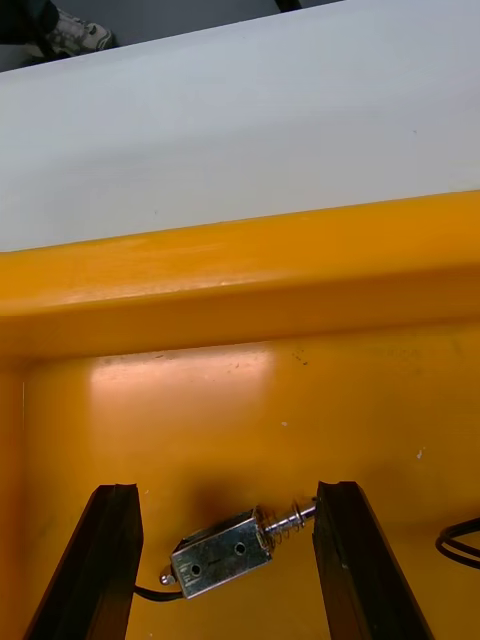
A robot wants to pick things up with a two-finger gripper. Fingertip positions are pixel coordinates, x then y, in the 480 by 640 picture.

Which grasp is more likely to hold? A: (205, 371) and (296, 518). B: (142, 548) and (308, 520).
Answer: B

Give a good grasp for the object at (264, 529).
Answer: [[207, 488], [255, 600]]

